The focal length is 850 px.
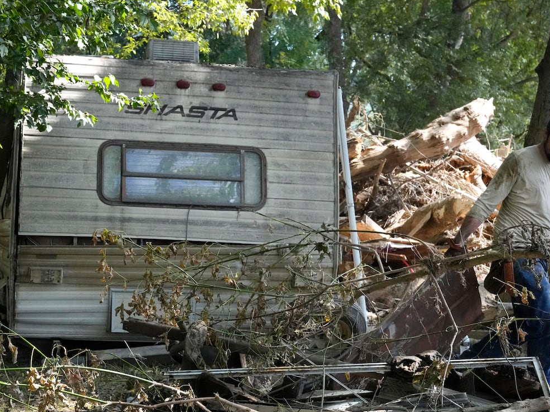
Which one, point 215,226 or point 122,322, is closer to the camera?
point 122,322

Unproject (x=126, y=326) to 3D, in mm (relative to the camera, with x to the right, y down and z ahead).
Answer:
(-1024, 830, 5799)

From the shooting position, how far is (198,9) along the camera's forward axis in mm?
14685

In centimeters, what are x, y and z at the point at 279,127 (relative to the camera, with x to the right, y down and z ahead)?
(4, -76, 825)

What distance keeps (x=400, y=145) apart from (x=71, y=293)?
16.4 feet

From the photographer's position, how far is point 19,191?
25.5 feet

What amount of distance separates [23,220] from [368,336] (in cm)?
395

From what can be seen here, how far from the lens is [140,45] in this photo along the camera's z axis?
18321 millimetres

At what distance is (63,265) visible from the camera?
7772 mm

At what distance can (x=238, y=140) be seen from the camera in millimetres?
8161

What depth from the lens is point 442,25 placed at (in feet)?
81.4

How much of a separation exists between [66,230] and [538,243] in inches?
184

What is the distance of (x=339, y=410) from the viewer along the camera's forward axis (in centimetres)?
435

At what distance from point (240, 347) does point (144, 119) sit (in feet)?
12.1

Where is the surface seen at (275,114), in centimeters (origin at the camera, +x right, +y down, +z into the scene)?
(1, -89, 828)

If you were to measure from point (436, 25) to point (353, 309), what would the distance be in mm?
20432

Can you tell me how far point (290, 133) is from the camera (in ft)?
27.1

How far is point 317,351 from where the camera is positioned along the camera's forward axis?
4.86 meters

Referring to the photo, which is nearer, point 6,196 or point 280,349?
point 280,349

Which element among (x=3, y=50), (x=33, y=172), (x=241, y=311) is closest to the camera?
(x=241, y=311)

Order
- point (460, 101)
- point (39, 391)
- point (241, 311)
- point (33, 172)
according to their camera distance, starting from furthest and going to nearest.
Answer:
point (460, 101), point (33, 172), point (241, 311), point (39, 391)

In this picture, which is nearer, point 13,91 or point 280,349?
point 280,349

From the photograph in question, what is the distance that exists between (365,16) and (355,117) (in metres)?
13.7
